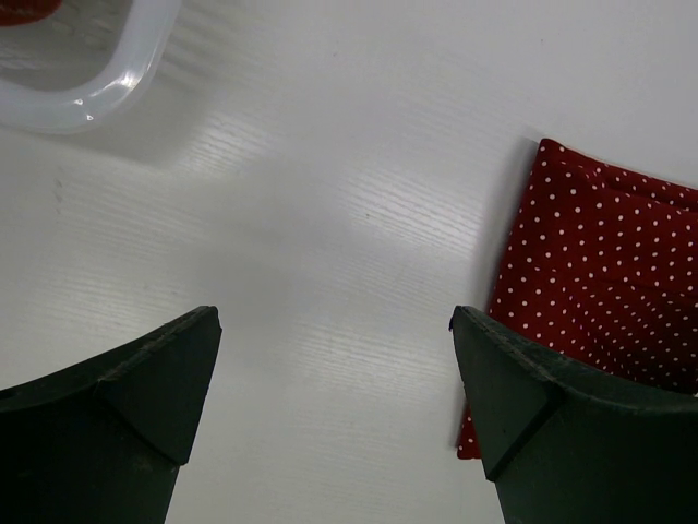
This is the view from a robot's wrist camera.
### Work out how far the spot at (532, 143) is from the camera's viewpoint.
0.302 metres

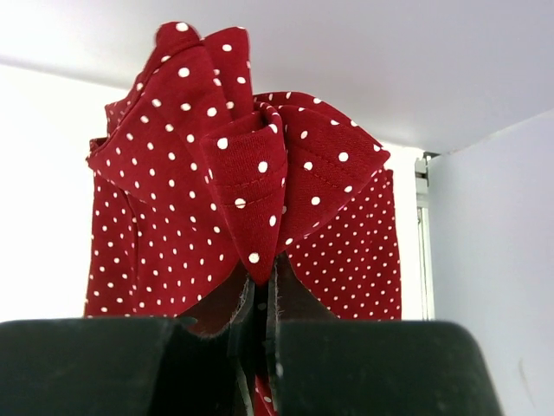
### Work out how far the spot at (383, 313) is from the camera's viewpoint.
0.326 metres

